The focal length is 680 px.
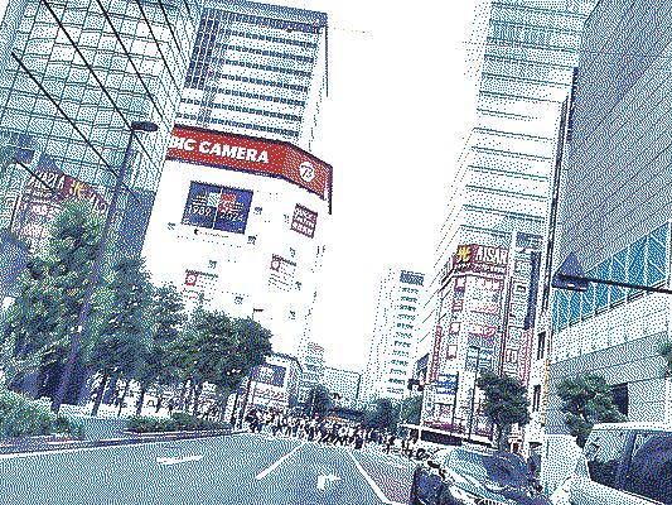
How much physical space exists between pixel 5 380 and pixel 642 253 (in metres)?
35.0

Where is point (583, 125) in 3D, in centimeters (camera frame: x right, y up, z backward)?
(2156, 1106, -5962)

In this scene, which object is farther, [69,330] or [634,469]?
[69,330]

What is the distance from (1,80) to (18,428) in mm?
10763

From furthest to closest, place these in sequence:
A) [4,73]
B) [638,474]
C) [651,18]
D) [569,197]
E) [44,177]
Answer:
[569,197]
[651,18]
[44,177]
[4,73]
[638,474]

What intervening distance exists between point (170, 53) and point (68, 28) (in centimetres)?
608

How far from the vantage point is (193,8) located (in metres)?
44.7

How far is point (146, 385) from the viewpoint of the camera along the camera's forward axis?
44.8m

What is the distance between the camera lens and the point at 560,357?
54.2m

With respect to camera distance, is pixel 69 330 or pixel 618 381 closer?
pixel 69 330

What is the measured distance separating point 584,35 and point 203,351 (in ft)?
156

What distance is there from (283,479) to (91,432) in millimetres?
11364

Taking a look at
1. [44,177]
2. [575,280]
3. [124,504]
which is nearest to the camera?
[124,504]

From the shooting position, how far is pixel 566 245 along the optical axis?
57.6 metres

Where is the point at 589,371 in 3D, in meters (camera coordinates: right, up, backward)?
(16.52, -7.77, -44.55)

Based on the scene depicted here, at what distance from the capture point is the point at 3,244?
1350 inches

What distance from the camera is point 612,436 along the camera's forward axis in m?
8.21

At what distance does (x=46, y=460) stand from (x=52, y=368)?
72.9 feet

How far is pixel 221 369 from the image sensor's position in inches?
1858

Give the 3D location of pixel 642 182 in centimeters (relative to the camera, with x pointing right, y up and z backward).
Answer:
(1977, 452, -4418)

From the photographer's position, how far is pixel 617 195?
1904 inches

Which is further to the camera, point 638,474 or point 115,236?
point 115,236

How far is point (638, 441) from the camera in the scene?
7.51 metres
